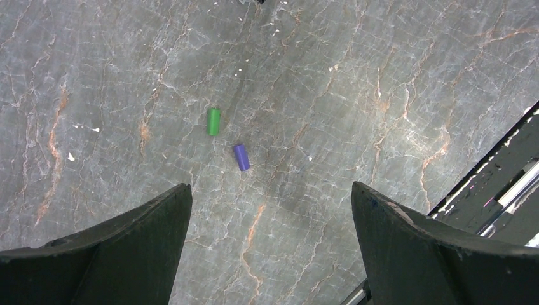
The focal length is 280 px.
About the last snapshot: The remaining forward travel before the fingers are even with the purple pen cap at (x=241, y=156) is 0.12 m.
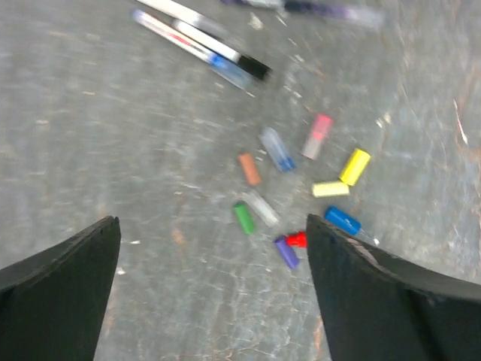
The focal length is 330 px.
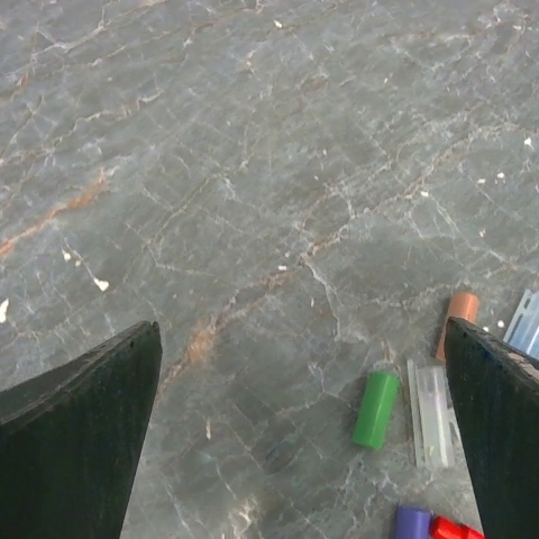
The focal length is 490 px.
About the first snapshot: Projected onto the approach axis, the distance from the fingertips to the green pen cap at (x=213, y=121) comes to 0.15 m.
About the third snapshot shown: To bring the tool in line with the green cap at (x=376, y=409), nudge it right.
